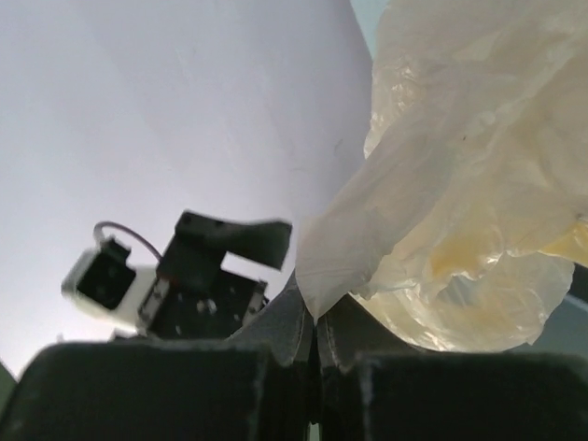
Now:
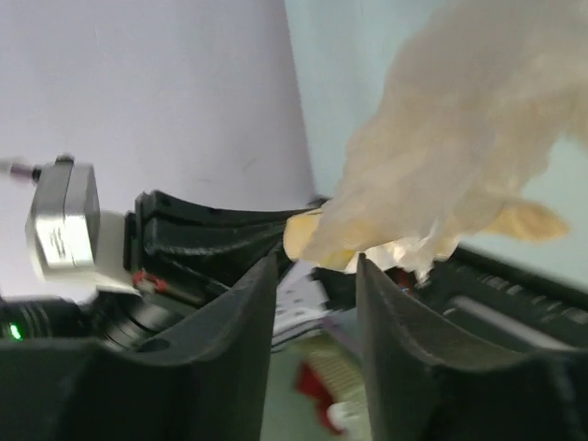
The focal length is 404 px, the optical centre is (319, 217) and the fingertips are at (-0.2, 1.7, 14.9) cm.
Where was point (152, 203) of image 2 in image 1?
[179, 223]
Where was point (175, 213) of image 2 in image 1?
[190, 229]
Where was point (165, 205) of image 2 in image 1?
[186, 223]
